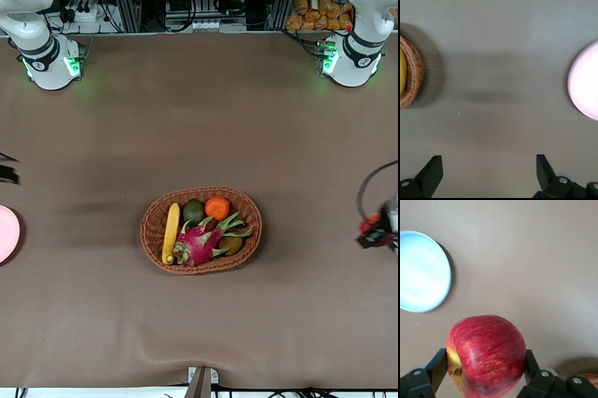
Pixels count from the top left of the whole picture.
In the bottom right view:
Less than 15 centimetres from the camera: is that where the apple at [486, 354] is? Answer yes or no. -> yes
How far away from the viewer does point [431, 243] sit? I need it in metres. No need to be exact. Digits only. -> 0.39
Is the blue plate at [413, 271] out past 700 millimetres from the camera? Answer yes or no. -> no
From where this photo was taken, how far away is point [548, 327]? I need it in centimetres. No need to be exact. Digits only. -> 41
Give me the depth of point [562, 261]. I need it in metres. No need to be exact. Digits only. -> 0.38
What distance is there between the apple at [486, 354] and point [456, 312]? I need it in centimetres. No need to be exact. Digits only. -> 34
